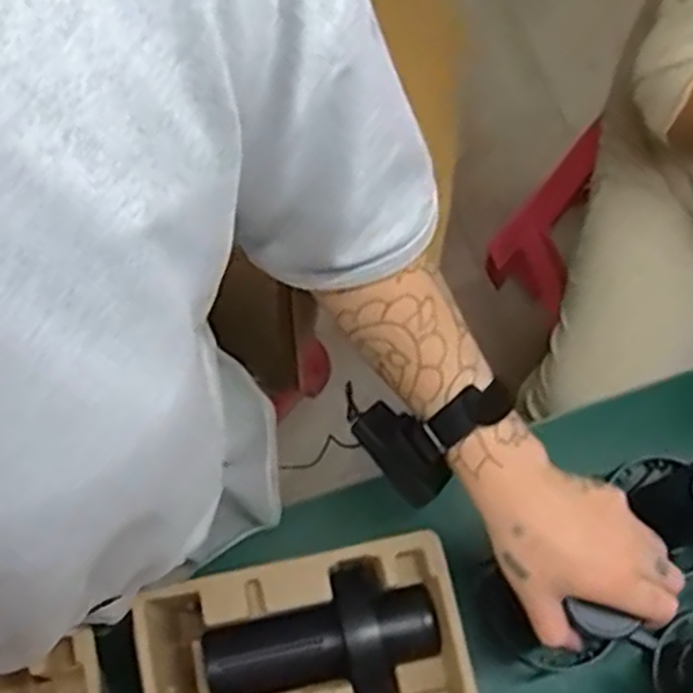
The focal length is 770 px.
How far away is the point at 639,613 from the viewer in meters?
0.465

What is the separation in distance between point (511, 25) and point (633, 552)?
1.574 m

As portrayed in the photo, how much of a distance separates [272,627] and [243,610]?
3.2cm

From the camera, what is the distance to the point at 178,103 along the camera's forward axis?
21.6 centimetres

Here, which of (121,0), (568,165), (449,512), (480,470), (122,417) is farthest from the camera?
(568,165)

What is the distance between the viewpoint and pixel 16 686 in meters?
0.564

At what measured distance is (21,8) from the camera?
175 mm

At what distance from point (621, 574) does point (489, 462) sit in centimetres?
10.8

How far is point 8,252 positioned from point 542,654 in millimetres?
505

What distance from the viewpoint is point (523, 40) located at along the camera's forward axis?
5.897 feet

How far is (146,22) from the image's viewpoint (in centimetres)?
19.7

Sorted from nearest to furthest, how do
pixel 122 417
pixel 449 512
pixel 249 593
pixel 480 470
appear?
pixel 122 417, pixel 480 470, pixel 249 593, pixel 449 512

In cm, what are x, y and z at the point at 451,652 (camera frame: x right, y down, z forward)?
(7.7, 22.4, 53.9)

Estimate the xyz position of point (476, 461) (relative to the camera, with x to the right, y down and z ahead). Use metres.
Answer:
(0.078, 0.070, 0.459)

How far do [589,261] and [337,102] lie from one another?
715mm

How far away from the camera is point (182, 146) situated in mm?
224

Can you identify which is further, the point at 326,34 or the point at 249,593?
the point at 249,593

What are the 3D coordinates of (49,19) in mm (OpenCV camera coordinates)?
(-66, -71, 180)

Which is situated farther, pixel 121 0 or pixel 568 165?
pixel 568 165

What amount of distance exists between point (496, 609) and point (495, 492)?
25.6 cm

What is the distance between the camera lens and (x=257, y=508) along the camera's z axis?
0.621 m

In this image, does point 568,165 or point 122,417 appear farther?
point 568,165

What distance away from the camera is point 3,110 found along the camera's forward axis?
6.97 inches
